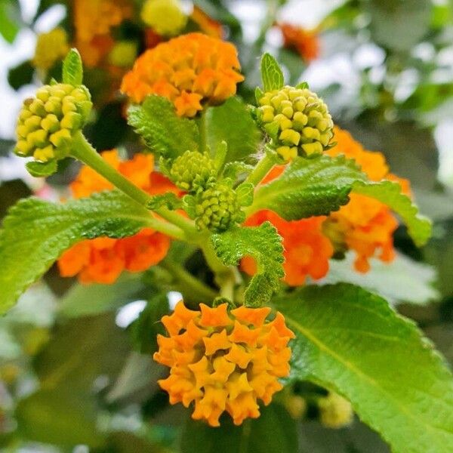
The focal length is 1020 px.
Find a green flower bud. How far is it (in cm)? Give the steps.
Pixel: (51, 121)
Edge pixels: (23, 155), (80, 86)
Apparent size = √((80 - 23)² + (155 - 86)²) = 89 px
Real size ≈ 1.6 cm
Distance from the camera = focal length × real size / apparent size = 1020 × 1.6 / 89 = 18.3 cm
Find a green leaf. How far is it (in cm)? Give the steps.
Pixel: (389, 278)
Edge pixels: (328, 269), (437, 292)
Apparent size = √((437 - 328)² + (292 - 269)²) = 111 px
Real size ≈ 2.7 cm
Distance from the camera = focal length × real size / apparent size = 1020 × 2.7 / 111 = 24.8 cm
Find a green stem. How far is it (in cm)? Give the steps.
Pixel: (125, 183)
Edge pixels: (74, 144), (195, 235)
Apparent size = √((195 - 74)² + (235 - 144)²) = 151 px
Real size ≈ 2.8 cm
Distance from the camera = focal length × real size / apparent size = 1020 × 2.8 / 151 = 18.9 cm
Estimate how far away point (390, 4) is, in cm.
32.5
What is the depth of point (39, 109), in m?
0.180
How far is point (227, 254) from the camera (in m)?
0.171
